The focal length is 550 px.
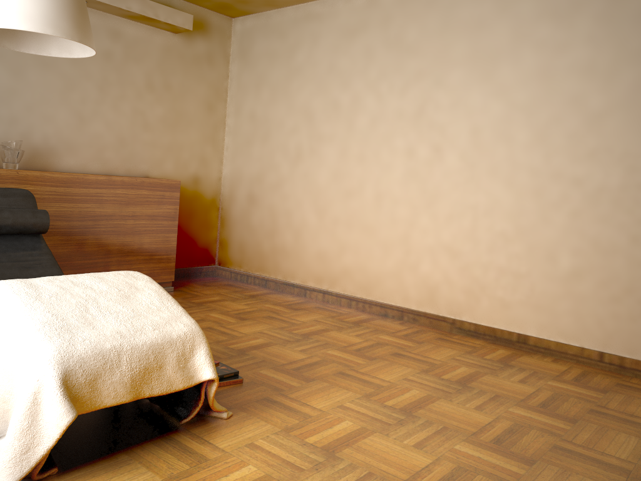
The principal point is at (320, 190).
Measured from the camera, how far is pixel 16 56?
3857 mm

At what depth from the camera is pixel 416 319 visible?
3.90 meters

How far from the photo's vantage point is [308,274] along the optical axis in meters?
4.58

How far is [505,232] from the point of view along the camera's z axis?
353 centimetres

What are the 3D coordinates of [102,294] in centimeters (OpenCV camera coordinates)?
(-80, 38, 204)

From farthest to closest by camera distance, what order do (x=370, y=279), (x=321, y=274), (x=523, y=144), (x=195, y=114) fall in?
1. (x=195, y=114)
2. (x=321, y=274)
3. (x=370, y=279)
4. (x=523, y=144)

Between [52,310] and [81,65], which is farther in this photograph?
[81,65]

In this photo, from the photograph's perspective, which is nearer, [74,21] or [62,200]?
[74,21]

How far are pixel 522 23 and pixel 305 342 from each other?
94.5 inches

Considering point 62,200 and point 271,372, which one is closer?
point 271,372

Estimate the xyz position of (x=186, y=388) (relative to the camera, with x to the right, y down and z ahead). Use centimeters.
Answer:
(-47, 70, 195)

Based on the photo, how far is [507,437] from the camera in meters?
2.15

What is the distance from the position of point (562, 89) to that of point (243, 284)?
10.1 feet

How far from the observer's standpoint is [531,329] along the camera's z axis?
134 inches

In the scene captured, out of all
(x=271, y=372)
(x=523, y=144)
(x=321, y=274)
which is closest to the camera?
(x=271, y=372)

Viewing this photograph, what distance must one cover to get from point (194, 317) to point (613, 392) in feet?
8.11

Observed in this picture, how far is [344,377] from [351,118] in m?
2.22

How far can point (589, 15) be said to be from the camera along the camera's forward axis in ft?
10.7

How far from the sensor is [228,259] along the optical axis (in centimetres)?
522

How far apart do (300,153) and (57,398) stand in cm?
327

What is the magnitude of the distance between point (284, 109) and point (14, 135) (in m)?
2.09

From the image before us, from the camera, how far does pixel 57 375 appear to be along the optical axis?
5.34ft

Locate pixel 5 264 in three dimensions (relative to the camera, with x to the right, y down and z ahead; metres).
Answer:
(-1.51, 0.35, 2.65)
